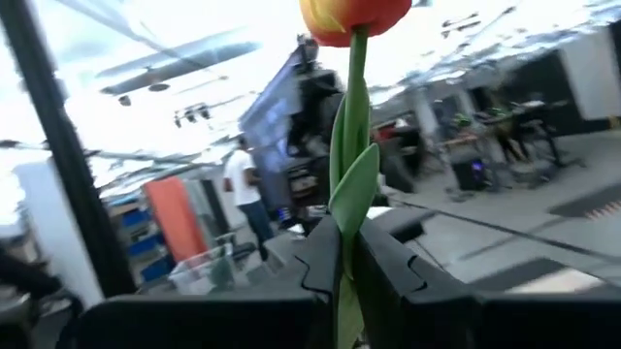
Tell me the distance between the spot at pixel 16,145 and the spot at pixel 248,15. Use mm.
2732mm
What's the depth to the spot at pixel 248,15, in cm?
347.7cm
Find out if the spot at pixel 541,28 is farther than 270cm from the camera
yes
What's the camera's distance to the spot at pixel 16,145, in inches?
121.9in
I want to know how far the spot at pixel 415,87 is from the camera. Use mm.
5126mm
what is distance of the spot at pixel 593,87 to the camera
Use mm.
4779mm
